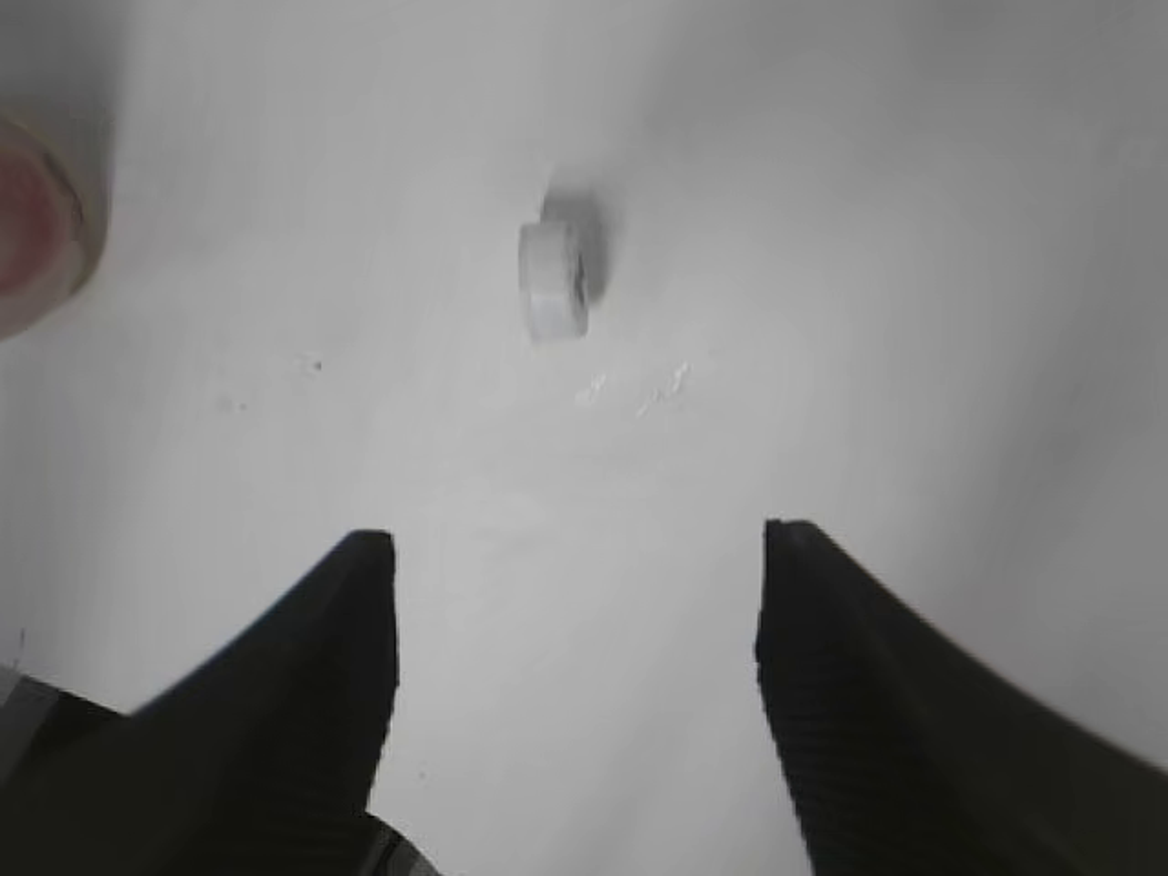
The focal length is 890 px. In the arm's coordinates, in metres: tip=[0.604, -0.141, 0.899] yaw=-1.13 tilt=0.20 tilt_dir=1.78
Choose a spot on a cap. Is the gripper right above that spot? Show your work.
Cap: pixel (553, 283)
Going straight down, the gripper lands at: (661, 328)
Gap right in the image ~ -0.023 m
Gap up in the image ~ 0.017 m
Image right, in the arm's axes = (cos(yaw), sin(yaw)) = (cos(-1.13), sin(-1.13)) = (0.427, -0.904)
Image up, in the arm's axes = (-sin(yaw), cos(yaw)) = (0.904, 0.427)
Move = gap right * image right + gap up * image up = -0.023 * (0.427, -0.904) + 0.017 * (0.904, 0.427) = (0.006, 0.028) m
Target = tip + move = (0.604, -0.141) + (0.006, 0.028) = (0.610, -0.113) m
Length of the move = sqrt(0.006**2 + 0.028**2) = 0.029 m
Lined up (within 0.02 m)? 0.029 >= 0.02, so no
